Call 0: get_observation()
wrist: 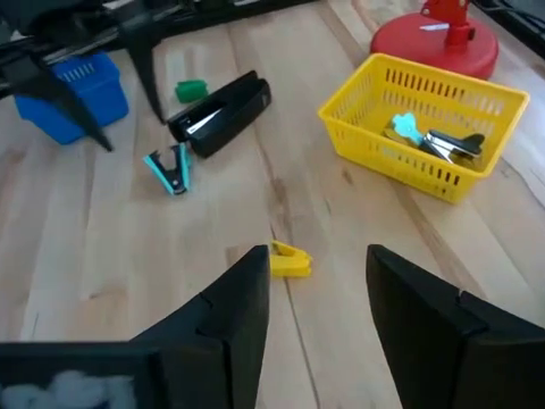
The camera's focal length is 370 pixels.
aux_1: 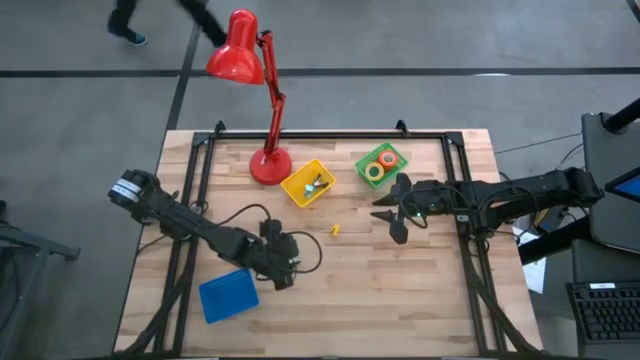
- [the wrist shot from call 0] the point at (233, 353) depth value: 63 millimeters.
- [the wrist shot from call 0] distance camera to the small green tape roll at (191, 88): 459 millimeters.
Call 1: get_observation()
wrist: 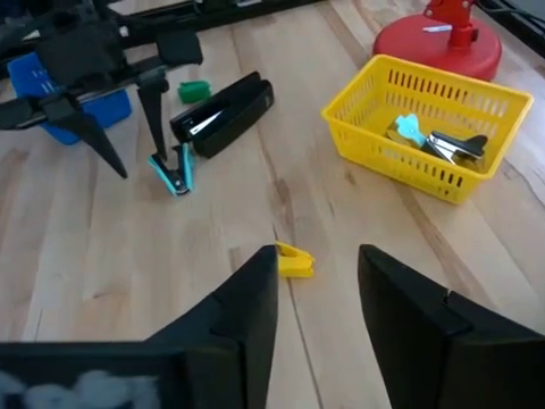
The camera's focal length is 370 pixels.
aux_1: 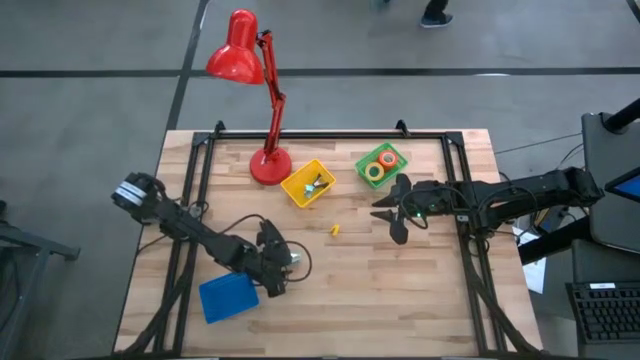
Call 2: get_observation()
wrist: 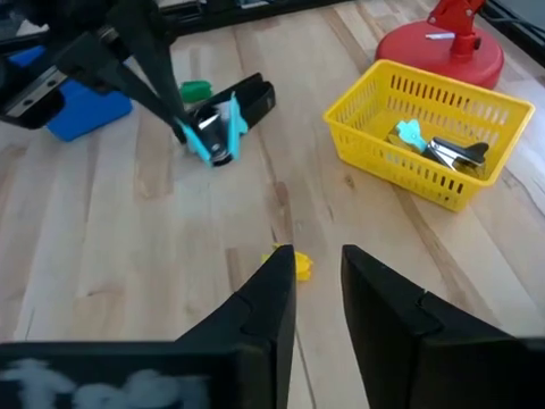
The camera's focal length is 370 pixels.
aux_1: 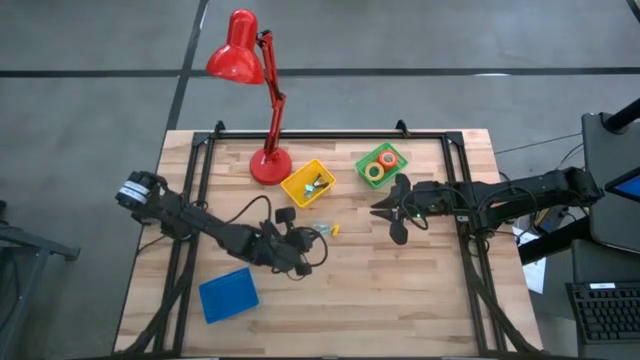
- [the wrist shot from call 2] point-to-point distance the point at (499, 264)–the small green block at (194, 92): 375 millimeters.
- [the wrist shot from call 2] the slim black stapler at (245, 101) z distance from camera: 407 millimeters.
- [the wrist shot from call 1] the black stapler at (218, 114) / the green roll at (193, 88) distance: 83 millimeters.
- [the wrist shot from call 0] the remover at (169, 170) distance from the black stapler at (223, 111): 86 millimeters.
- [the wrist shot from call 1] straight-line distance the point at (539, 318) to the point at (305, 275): 171 millimeters.
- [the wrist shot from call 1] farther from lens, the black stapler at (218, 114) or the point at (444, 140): The black stapler at (218, 114).
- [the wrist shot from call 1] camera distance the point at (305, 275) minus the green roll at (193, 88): -164 millimeters.
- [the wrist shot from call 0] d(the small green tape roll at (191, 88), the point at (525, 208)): 381 millimeters.
